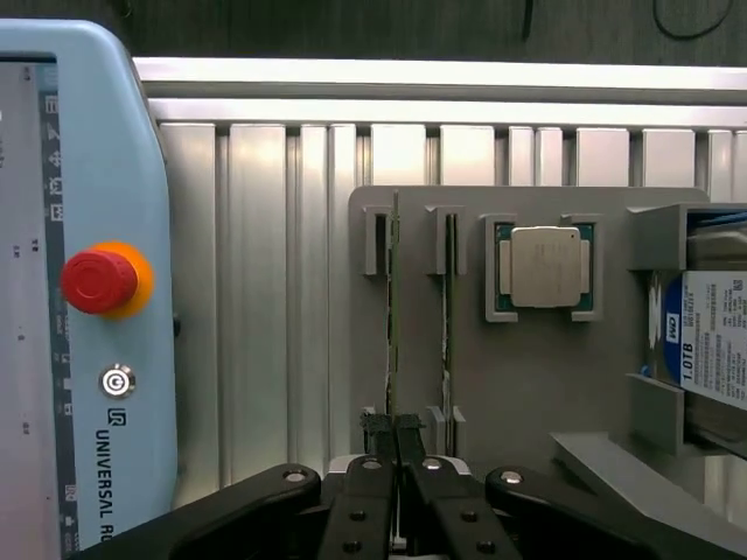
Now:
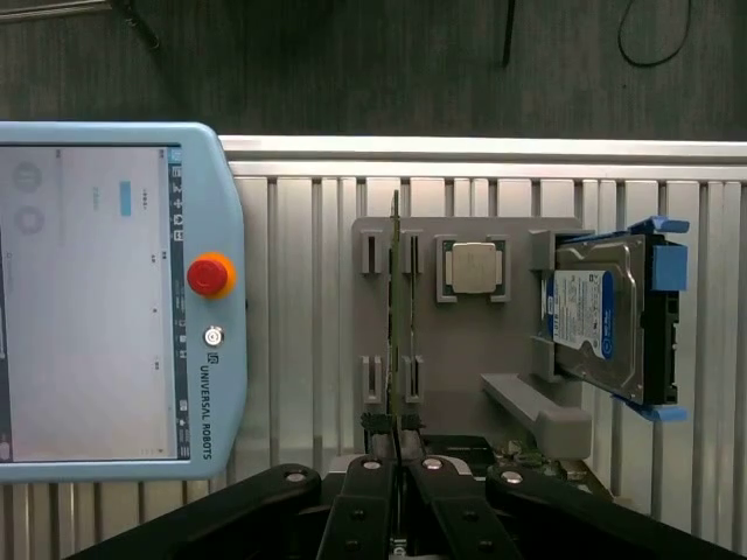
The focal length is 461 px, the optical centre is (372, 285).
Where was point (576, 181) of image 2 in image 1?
[697, 132]
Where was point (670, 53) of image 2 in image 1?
[712, 23]
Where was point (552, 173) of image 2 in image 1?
[661, 119]
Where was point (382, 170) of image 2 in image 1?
[396, 114]
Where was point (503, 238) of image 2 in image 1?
[591, 220]
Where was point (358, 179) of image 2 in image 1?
[359, 126]
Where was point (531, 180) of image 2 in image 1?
[629, 130]
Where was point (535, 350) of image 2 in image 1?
[638, 397]
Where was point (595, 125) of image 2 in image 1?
hidden
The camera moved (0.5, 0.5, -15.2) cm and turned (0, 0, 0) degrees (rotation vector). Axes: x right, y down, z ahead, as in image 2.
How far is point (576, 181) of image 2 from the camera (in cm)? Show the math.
In image 1: (697, 132)
Lens distortion: small
With the camera's turn undone = (697, 132) rotated by (0, 0, 0) degrees = (697, 132)
Parallax in x = 697 − 576 = 121 px
Pixels from centre = 697 − 372 = 325 px
Depth = (focal length × move right − pixels from centre × move ahead) / parallax = (461 × 0.5 − 325 × (-15.2)) / 121 = (230.5 − (-4940)) / 121 = 5170.5 / 121 = 42.7 cm
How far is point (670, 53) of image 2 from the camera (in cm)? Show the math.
In image 1: (712, 23)
Lens distortion: small
With the camera's turn undone = (712, 23) rotated by (0, 0, 0) degrees = (712, 23)
Parallax in x = 712 − 670 = 42 px
Pixels from centre = 712 − 372 = 340 px
Depth = (focal length × move right − pixels from centre × move ahead) / parallax = (461 × 0.5 − 340 × (-15.2)) / 42 = (230.5 − (-5168)) / 42 = 5398.5 / 42 = 128.5 cm
